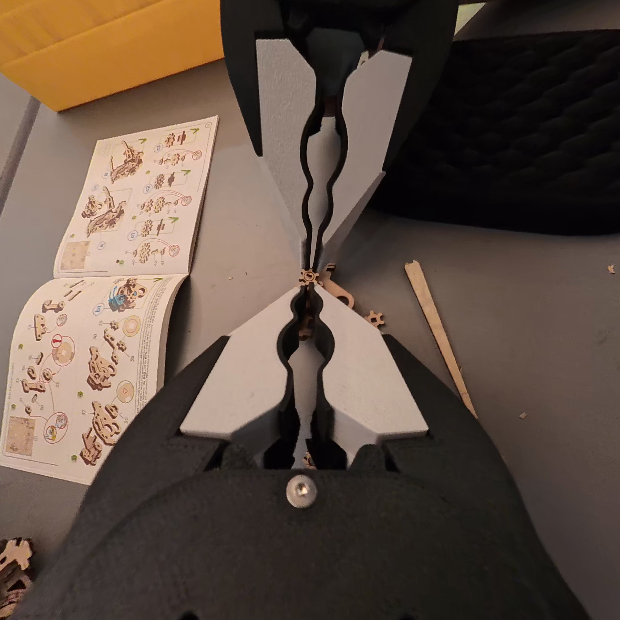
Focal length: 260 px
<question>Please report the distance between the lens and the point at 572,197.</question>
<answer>13.2 centimetres</answer>
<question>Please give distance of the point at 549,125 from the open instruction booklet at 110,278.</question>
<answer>31.6 centimetres</answer>
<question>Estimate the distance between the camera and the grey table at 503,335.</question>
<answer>14.1 centimetres</answer>
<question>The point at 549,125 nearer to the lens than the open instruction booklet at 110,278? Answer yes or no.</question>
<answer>Yes</answer>
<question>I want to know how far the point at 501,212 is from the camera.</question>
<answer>14.6 centimetres</answer>
